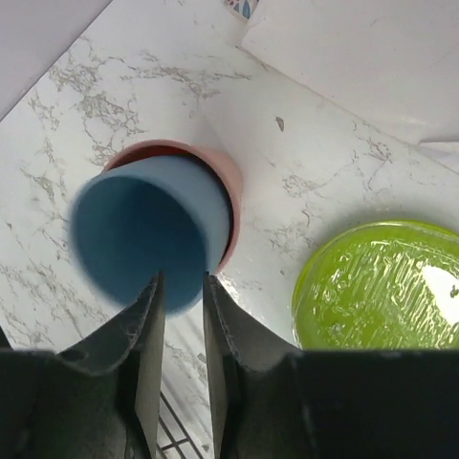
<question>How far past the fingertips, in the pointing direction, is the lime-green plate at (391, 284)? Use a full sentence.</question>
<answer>Measured along the approach axis, the fingertips are short of the lime-green plate at (391, 284) by 7.2 cm.</answer>
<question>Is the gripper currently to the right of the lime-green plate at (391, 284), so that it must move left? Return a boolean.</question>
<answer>False</answer>
